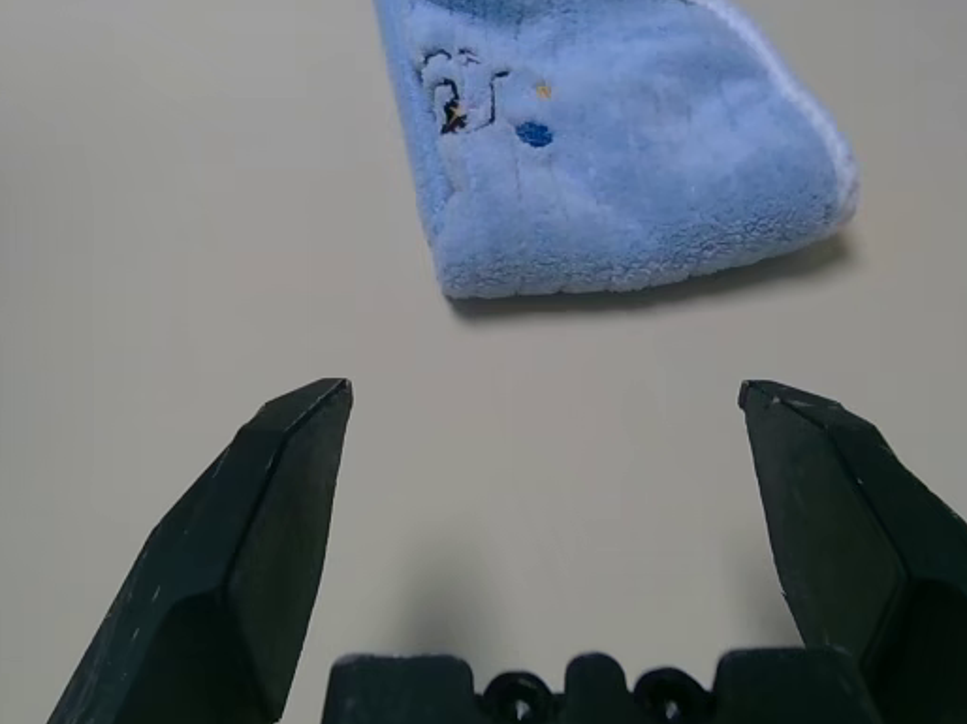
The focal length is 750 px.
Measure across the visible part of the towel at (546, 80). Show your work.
True size: about 11.9 cm
Edges: (402, 110), (761, 36)
Size in pixels = sqrt((761 - 402)^2 + (110 - 36)^2) = 367 px
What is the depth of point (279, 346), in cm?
19.8
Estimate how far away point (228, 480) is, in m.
0.089
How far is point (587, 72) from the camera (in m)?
0.235
